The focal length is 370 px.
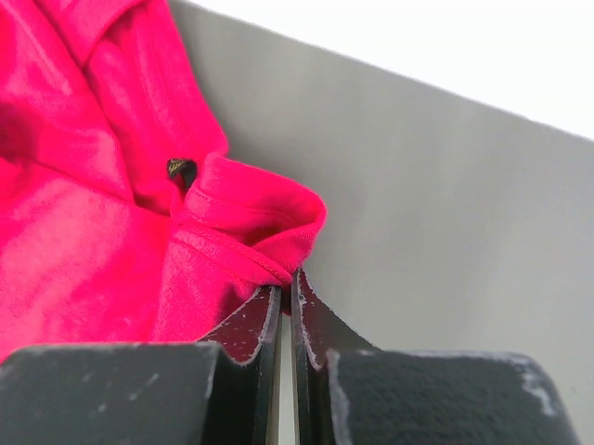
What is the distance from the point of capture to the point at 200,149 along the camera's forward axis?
159mm

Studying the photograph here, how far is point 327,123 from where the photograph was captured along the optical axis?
0.562ft

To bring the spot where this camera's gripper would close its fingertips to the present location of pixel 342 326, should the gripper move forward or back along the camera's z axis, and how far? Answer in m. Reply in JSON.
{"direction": "back", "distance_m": 0.060}

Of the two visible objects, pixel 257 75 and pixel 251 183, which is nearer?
pixel 251 183

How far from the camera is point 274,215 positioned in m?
0.142

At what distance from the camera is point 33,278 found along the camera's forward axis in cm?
15.5

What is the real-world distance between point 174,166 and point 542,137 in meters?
0.181

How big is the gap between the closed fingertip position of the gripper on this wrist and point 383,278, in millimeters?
51

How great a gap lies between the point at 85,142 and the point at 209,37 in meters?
0.073

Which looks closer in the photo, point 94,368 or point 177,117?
point 94,368

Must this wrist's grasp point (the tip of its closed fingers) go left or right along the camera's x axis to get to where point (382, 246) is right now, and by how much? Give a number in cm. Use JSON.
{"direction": "right", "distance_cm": 4.5}

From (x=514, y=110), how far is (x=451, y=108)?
0.108 ft

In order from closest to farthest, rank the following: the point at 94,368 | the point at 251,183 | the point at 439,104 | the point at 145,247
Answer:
the point at 94,368
the point at 251,183
the point at 145,247
the point at 439,104

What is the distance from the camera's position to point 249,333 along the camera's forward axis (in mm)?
83

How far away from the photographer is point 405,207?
0.573 feet

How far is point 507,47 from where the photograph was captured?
18.0cm

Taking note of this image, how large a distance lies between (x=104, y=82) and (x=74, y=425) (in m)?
0.164

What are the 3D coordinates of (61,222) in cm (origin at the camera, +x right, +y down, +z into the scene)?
(-10.1, -0.2, 15.5)

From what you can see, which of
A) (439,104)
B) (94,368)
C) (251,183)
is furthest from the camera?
(439,104)

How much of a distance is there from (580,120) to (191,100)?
192mm

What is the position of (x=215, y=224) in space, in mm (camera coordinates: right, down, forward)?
(-31, 0, 137)

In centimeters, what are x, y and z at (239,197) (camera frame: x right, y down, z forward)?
(-2.1, -1.1, 13.6)

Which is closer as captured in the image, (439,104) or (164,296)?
(164,296)

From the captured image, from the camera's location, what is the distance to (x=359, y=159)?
0.567 ft

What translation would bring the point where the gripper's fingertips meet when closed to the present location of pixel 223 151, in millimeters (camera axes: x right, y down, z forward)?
(-28, -52, 10)

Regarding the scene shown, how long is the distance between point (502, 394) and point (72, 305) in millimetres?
168

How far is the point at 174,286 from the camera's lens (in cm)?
13.8
